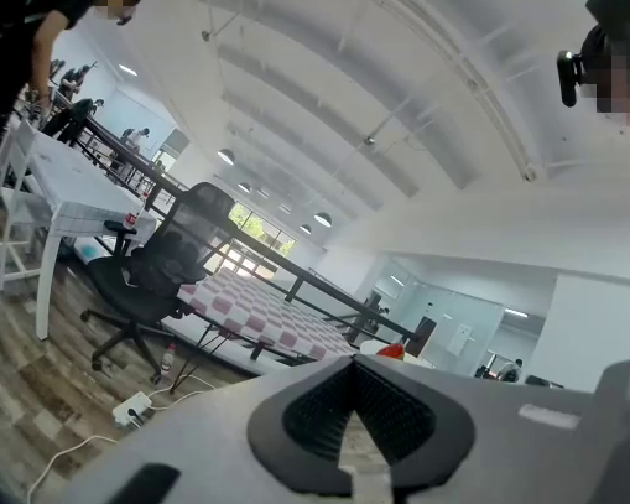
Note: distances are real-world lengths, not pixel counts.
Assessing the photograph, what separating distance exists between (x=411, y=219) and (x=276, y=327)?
3.91m

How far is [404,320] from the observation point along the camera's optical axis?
5.02 m

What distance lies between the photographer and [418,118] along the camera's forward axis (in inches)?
97.73

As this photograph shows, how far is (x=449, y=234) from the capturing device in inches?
101.99

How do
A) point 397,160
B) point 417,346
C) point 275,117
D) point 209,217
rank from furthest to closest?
point 275,117
point 397,160
point 417,346
point 209,217

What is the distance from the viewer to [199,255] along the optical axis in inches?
51.15

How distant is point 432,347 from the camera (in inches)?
145.70

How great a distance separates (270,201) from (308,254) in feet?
9.10

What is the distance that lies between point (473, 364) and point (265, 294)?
4.26 meters

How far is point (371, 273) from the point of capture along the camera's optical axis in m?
4.73

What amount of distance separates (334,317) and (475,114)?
130.25 inches

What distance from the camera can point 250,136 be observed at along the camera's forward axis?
584.7 cm

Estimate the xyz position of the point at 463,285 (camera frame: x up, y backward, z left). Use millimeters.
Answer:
(-812, -3818, -3759)

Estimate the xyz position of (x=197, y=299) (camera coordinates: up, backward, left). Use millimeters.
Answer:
(-220, -855, 586)

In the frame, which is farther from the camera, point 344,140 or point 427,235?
point 344,140

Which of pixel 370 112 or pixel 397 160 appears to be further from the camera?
pixel 397 160

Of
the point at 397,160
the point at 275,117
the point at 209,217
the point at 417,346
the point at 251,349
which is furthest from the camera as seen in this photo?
the point at 275,117

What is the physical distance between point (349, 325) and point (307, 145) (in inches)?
203.80

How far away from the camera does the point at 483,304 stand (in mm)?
3169

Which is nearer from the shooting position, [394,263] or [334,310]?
[334,310]

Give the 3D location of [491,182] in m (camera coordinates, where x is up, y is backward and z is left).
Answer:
(1.276, -2.270, -2.937)

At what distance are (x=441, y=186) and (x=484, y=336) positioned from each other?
344.5 cm

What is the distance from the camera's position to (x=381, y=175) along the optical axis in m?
4.47
